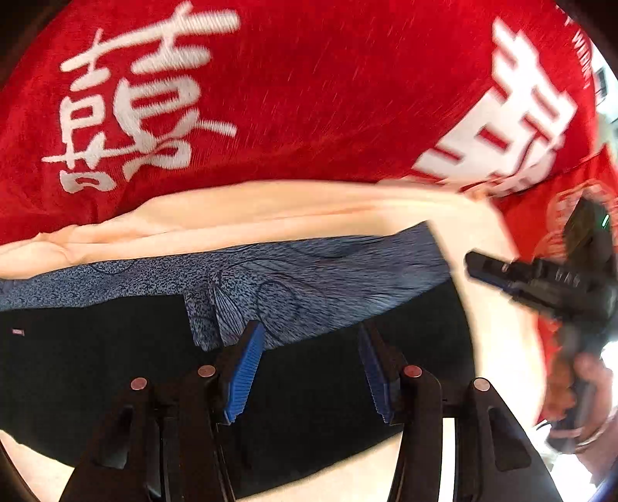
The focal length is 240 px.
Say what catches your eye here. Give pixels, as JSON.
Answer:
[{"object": "red blanket", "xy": [309, 97]}, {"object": "pants", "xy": [115, 367]}]

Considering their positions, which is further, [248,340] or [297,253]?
[297,253]

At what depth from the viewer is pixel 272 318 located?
169mm

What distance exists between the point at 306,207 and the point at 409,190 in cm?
13.8

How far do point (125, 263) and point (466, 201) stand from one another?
44.0cm

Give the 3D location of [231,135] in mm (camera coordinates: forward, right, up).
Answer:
(143, -55, 88)

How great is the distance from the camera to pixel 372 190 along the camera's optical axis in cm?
24.6

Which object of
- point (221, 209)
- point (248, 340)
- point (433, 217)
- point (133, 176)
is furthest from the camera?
point (433, 217)

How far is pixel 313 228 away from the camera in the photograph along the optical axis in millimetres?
215

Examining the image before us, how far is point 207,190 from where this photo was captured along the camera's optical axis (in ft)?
0.626

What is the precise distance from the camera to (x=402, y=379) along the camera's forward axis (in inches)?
2.90

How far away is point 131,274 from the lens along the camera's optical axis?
6.11 inches

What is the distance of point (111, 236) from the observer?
15.8 centimetres

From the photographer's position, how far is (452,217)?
28.6cm

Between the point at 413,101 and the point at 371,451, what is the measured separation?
0.955 feet

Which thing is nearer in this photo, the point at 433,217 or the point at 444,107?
the point at 444,107

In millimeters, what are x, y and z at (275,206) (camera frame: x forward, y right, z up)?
(209, -31, 50)

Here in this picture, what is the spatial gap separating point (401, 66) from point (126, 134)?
186 mm
